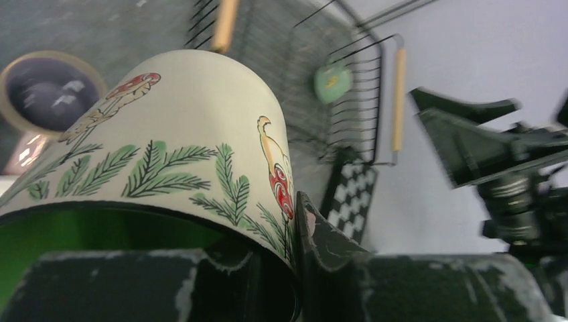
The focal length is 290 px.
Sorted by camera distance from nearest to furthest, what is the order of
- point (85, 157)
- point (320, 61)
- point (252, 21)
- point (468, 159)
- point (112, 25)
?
1. point (85, 157)
2. point (468, 159)
3. point (112, 25)
4. point (252, 21)
5. point (320, 61)

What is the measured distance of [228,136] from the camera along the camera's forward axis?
100 mm

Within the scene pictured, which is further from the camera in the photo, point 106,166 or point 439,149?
point 439,149

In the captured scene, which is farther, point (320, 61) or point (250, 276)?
point (320, 61)

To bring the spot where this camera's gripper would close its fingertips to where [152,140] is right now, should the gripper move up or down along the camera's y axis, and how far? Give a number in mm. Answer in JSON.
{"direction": "up", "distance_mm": 25}

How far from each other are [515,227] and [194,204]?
375 millimetres

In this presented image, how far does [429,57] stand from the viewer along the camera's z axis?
79.6cm

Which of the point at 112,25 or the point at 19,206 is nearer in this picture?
the point at 19,206

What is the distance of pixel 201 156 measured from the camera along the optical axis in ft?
0.29

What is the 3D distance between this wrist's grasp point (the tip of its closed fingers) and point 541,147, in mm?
241

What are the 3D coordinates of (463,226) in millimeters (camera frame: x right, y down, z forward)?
(452, 166, 743)

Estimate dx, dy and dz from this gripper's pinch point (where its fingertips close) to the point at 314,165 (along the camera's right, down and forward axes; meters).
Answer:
(0.068, -0.010, 0.585)

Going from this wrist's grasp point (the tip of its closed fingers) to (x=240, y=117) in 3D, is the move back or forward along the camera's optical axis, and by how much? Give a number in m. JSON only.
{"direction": "back", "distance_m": 0.037}

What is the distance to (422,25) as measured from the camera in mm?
809

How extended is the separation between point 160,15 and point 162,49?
5.8cm

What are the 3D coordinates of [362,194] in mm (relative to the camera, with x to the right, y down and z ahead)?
(205, 92, 808)

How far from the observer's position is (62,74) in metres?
0.36

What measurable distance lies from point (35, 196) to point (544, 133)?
0.35m

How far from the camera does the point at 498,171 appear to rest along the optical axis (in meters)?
0.26

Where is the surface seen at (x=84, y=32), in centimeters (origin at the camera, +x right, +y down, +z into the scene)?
(-29.4, -18.6, 41.3)

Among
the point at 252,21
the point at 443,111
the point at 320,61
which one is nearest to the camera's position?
the point at 443,111

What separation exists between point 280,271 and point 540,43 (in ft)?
2.71

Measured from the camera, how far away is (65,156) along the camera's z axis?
0.08m

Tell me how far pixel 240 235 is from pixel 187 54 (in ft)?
0.32

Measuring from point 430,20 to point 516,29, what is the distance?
206mm

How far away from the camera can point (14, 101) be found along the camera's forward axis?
1.129 ft

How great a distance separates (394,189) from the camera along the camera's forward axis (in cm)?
87.4
